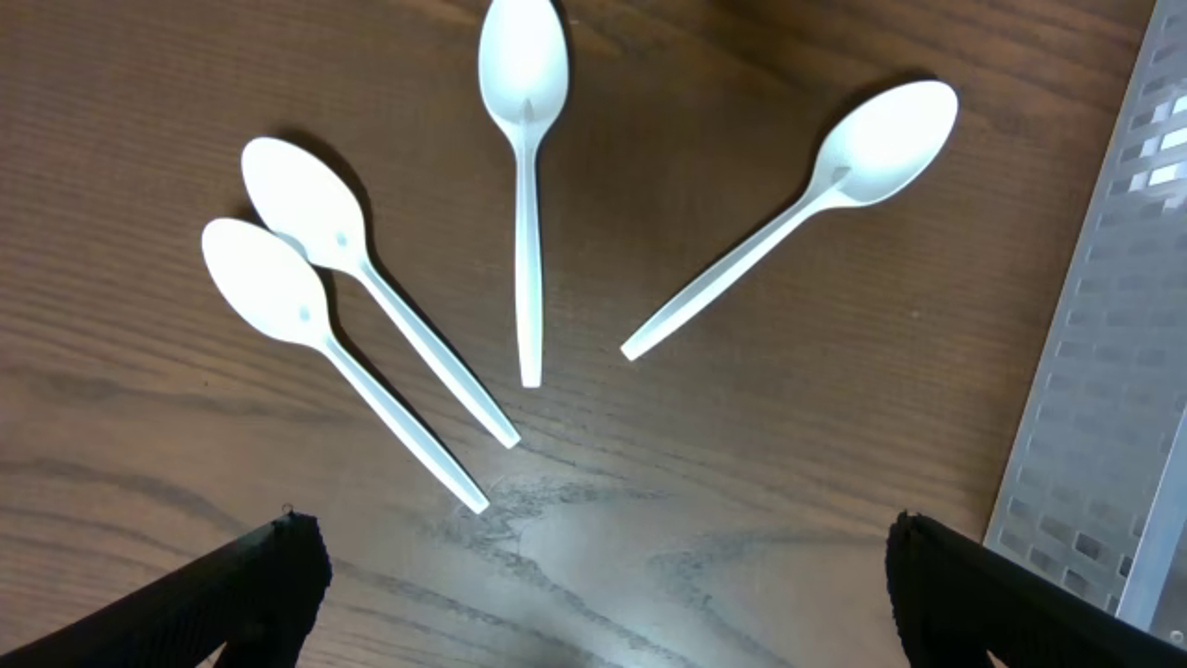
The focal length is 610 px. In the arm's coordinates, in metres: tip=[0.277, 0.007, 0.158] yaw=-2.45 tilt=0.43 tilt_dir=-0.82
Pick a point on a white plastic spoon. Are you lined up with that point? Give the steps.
White plastic spoon: pixel (522, 45)
Going straight down, the gripper lands at: (605, 400)
Error right in the picture ≈ -0.037 m
Error up in the picture ≈ 0.149 m
Picture right, in the arm's axes = (cos(yaw), sin(yaw)) = (cos(-2.45), sin(-2.45)) = (-0.770, -0.638)
Picture up, in the arm's axes = (-sin(yaw), cos(yaw)) = (0.638, -0.770)
Move = error right · picture right + error up · picture up = -0.037 · (-0.770, -0.638) + 0.149 · (0.638, -0.770) = (0.124, -0.091) m
New position = tip + move = (0.277, 0.007) + (0.124, -0.091) = (0.401, -0.084) m
Distance to move = √(0.124² + (-0.091)²) = 0.154 m
Lined up (within 0.02 m)? 0.154 ≥ 0.02, so no
